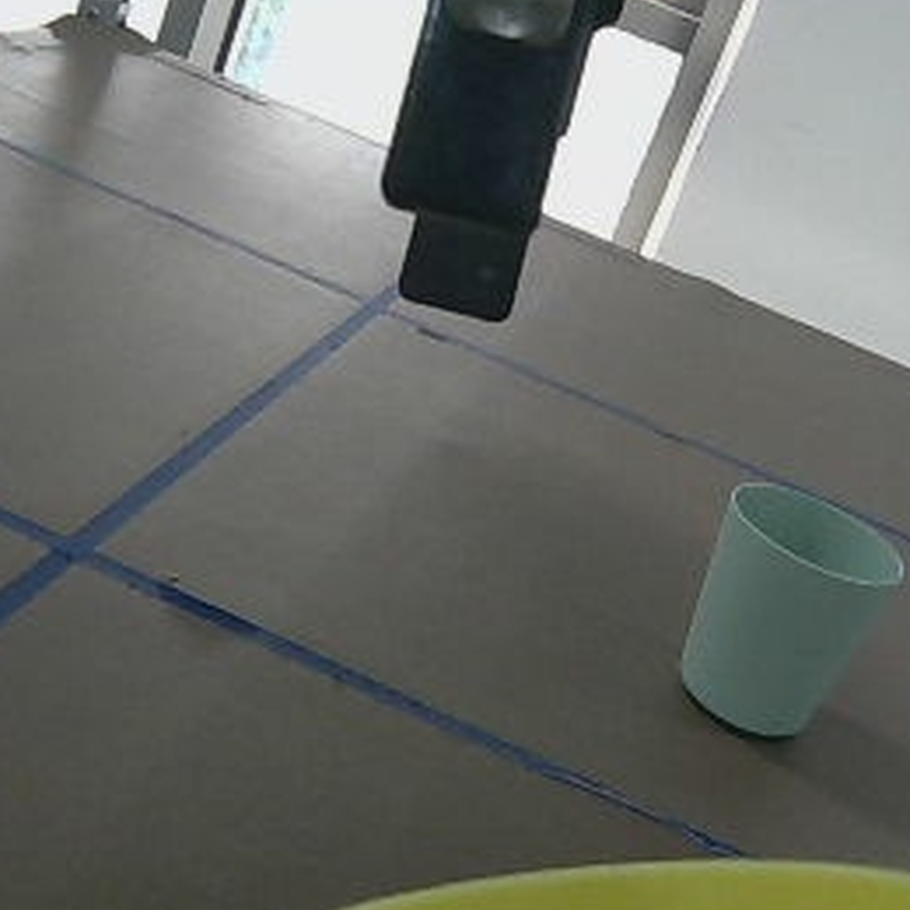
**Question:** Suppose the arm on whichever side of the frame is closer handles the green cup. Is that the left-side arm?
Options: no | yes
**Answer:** no

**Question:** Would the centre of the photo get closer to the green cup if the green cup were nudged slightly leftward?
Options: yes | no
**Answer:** yes

